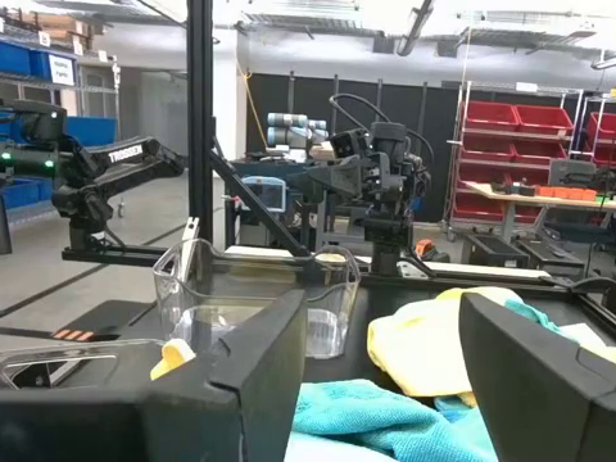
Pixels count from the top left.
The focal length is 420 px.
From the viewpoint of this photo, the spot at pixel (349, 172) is 61 cm away.
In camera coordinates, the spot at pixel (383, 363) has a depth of 46 cm.
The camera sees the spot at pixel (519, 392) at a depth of 7 cm.
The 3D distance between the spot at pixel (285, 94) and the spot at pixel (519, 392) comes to 501 cm.
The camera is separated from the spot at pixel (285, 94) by 482 cm.
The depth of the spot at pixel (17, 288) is 276 cm.
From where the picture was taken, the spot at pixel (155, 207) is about 493 cm away.
